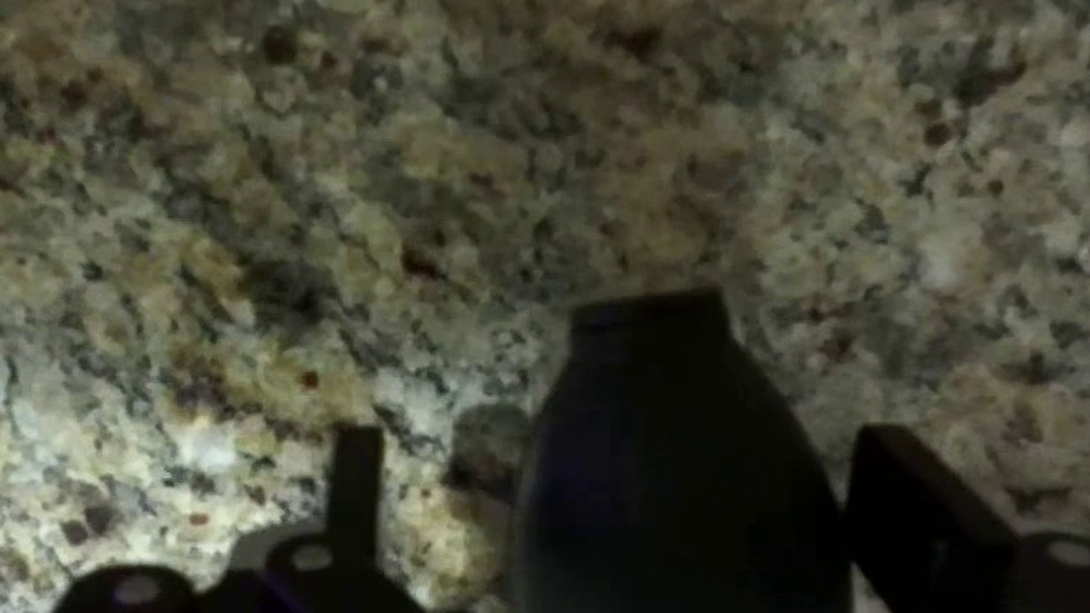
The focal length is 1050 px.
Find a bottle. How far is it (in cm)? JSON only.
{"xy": [677, 559], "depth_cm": 14.1}
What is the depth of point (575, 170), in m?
0.191
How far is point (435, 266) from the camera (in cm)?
19.1
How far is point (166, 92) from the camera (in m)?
0.186
